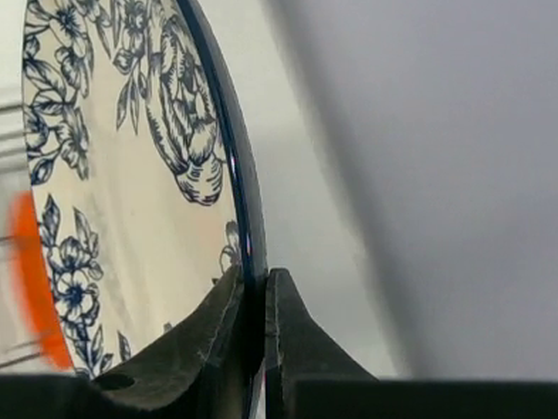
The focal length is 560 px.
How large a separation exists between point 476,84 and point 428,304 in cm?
24.9

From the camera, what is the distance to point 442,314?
581mm

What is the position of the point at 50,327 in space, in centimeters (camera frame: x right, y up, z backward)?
(-21.0, -10.8, -51.1)

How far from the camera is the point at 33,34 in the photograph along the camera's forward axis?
0.220m

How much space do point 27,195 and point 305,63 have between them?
1.148 ft

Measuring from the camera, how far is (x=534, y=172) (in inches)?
16.86

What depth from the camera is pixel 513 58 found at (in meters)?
0.417

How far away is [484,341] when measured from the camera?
0.531m

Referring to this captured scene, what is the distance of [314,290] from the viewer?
607 millimetres

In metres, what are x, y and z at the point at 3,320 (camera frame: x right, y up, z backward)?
(-0.251, -0.101, -0.504)

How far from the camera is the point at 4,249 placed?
519 millimetres

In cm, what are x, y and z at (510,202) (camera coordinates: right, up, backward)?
(19.1, 0.6, -45.8)

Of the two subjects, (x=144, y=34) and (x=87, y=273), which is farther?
(x=87, y=273)

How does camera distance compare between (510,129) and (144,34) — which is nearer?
(144,34)

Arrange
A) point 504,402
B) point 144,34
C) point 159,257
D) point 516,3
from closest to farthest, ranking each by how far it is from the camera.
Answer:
point 504,402
point 144,34
point 159,257
point 516,3

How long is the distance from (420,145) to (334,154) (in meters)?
0.145

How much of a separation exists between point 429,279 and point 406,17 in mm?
264

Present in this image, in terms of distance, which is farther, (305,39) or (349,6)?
(305,39)

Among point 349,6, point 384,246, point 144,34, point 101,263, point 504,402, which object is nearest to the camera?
point 504,402

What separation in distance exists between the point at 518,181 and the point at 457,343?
203mm

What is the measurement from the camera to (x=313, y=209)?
63.0 centimetres

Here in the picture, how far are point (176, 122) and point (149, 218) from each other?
0.137 ft

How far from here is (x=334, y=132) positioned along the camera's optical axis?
669 millimetres
